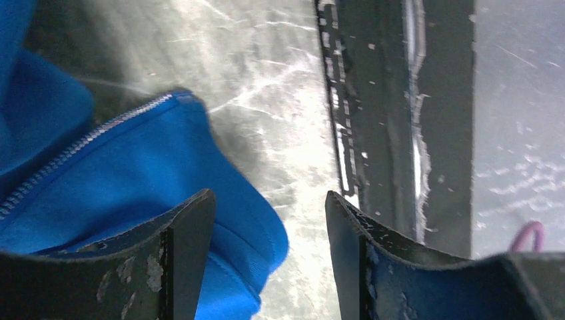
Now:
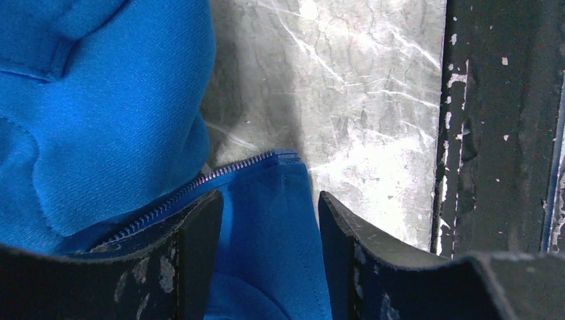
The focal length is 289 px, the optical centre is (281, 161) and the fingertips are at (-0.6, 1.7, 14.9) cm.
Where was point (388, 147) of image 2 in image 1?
[283, 72]
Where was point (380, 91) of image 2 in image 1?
[265, 23]
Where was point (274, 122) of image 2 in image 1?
[178, 69]
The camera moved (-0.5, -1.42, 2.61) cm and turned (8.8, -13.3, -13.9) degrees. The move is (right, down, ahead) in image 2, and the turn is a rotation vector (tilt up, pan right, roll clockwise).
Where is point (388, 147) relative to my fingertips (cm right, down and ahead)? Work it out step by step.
In image 1: (283, 72)
Lens distortion: small
Without the rotation = (283, 72) rotated by (-8.8, 13.3, 13.9) degrees = (366, 127)
Parallax in x = 366 - 388 = -22 px
Pixels from centre = 366 - 281 = 85 px
Depth = (focal length * move right - pixels from centre * move ahead) / parallax = (289 * (-0.5) - 85 * 2.61) / (-22) = (-144.5 - 221.85) / (-22) = -366.35 / (-22) = 16.7 cm
Right of the camera = (x - centre x) * depth / focal length = (388 - 281) * 16.7 / 289 = 6.2 cm
Down from the camera = (y - centre y) * depth / focal length = (147 - 161) * 16.7 / 289 = -0.8 cm
From the fingertips = (right, down, depth) - fingertips = (6.2, -0.8, 16.7) - (-0.6, 1.7, 14.9) = (6.8, -2.5, 1.8) cm
If I closed now, would that point be between the fingertips? no
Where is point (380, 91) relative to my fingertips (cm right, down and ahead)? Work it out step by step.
In image 1: (265, 23)
Lens distortion: small
Without the rotation = (265, 23) rotated by (-8.8, 13.3, 13.9) degrees = (359, 79)
Parallax in x = 359 - 380 = -21 px
Pixels from centre = 359 - 281 = 78 px
Depth = (focal length * move right - pixels from centre * move ahead) / parallax = (289 * (-0.5) - 78 * 2.61) / (-21) = (-144.5 - 203.58) / (-21) = -348.08 / (-21) = 16.6 cm
Right of the camera = (x - centre x) * depth / focal length = (380 - 281) * 16.6 / 289 = 5.7 cm
Down from the camera = (y - centre y) * depth / focal length = (91 - 161) * 16.6 / 289 = -4.0 cm
From the fingertips = (right, down, depth) - fingertips = (5.7, -4.0, 16.6) - (-0.6, 1.7, 14.9) = (6.3, -5.7, 1.7) cm
If I closed now, would that point be between the fingertips? no
